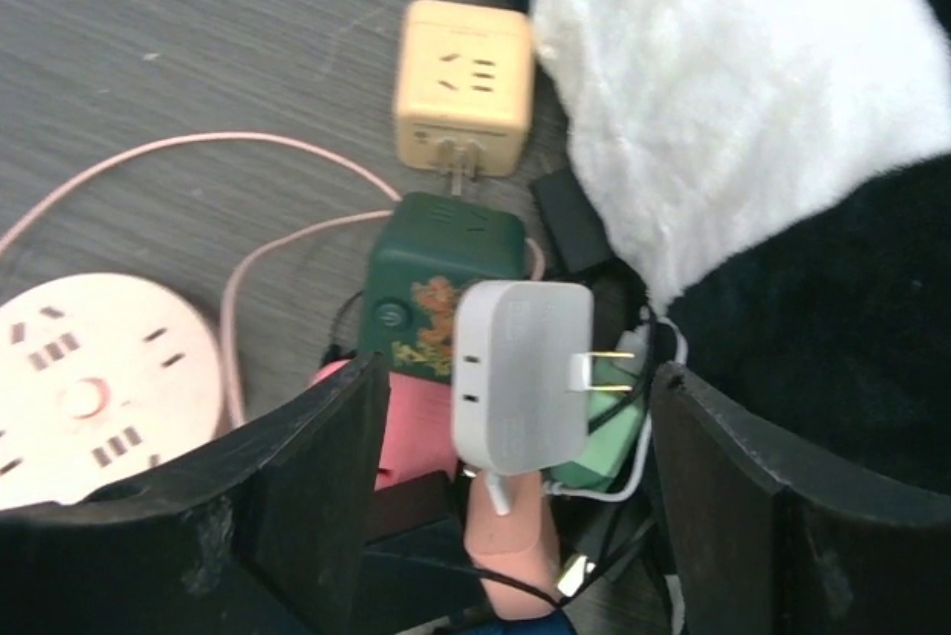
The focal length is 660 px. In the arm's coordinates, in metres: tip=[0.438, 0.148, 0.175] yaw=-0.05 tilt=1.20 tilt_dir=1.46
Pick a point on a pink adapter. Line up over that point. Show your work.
Pink adapter: pixel (418, 452)
Going straight down, the gripper lands at: (488, 418)
Offset right in the image ≈ -0.023 m
Offset up in the image ≈ -0.005 m
Image right, in the arm's axes = (cos(yaw), sin(yaw)) = (cos(-0.05), sin(-0.05)) = (0.999, -0.050)
Image up, in the arm's axes = (-sin(yaw), cos(yaw)) = (0.050, 0.999)
Move = offset right × image right + offset up × image up = -0.023 × (0.999, -0.050) + (-0.005) × (0.050, 0.999) = (-0.023, -0.004) m
Goal = tip + move = (0.438, 0.148) + (-0.023, -0.004) = (0.415, 0.144) m
Length of the move = √((-0.023)² + (-0.004)²) = 0.023 m
Already lined up (within 0.02 m)? 0.023 ≥ 0.02, so no
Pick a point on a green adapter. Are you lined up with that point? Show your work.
Green adapter: pixel (450, 242)
Going straight down, the gripper lands at: (488, 418)
Offset right in the image ≈ -0.014 m
Offset up in the image ≈ 0.066 m
Image right, in the arm's axes = (cos(yaw), sin(yaw)) = (cos(-0.05), sin(-0.05)) = (0.999, -0.050)
Image up, in the arm's axes = (-sin(yaw), cos(yaw)) = (0.050, 0.999)
Move = offset right × image right + offset up × image up = -0.014 × (0.999, -0.050) + 0.066 × (0.050, 0.999) = (-0.011, 0.067) m
Goal = tip + move = (0.438, 0.148) + (-0.011, 0.067) = (0.427, 0.215) m
Length of the move = √((-0.011)² + 0.067²) = 0.068 m
Lined up (within 0.02 m)? 0.068 ≥ 0.02, so no
